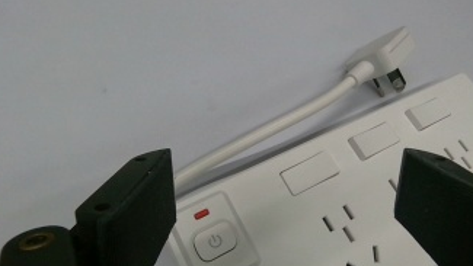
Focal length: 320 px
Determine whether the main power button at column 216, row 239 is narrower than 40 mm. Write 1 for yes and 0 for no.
1
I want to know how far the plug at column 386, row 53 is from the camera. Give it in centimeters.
18.9 cm
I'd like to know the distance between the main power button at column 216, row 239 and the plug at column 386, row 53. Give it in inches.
5.8 in
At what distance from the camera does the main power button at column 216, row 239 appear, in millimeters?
140 mm
